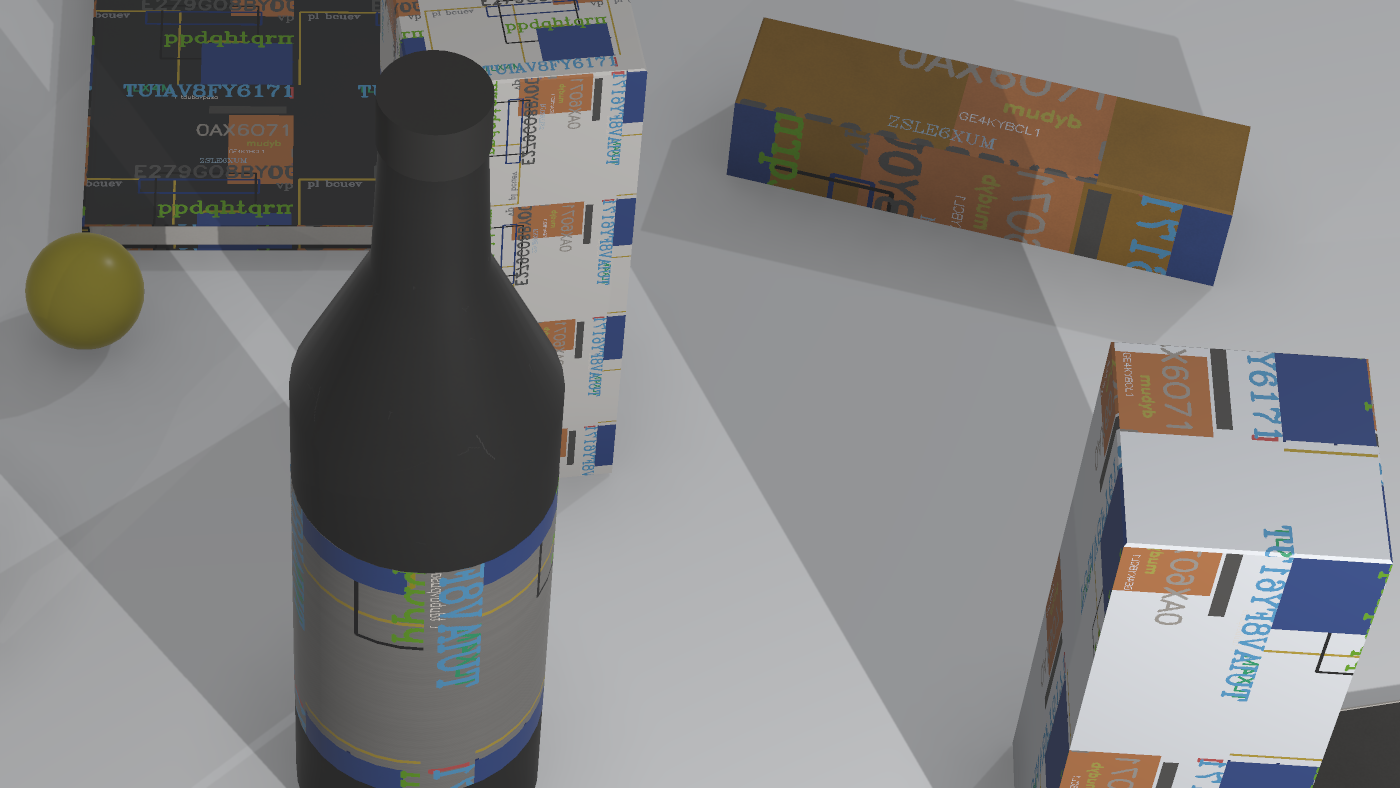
1. Give the depth of the spot at (332, 611) relative to the camera.
A. 1671 millimetres
B. 654 millimetres
C. 2671 millimetres
D. 1046 millimetres
D
2. From the bottle located at (424, 473), how far is the box located at (1209, 574)?
A. 213 millimetres
B. 318 millimetres
C. 474 millimetres
D. 142 millimetres
A
3. Camera distance of the ball located at (84, 291)?
A. 2356 millimetres
B. 1225 millimetres
B
4. the camera and the bottle located at (424, 473) less than 400 millimetres apart?
A. Yes
B. No
B
5. Between the spot at (1379, 703) and the box located at (1209, 574), which is further from where the shot was taken?
A. the box located at (1209, 574)
B. the spot at (1379, 703)
B
